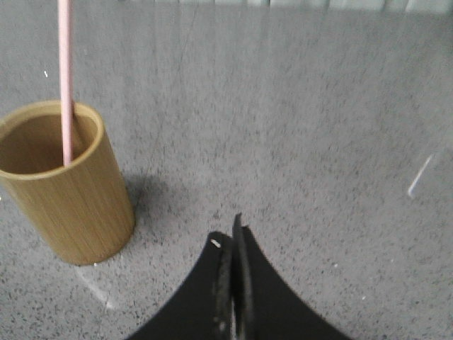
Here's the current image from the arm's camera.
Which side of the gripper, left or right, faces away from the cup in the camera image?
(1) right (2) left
(1) right
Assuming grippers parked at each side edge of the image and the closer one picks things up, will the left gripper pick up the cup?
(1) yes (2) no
(1) yes
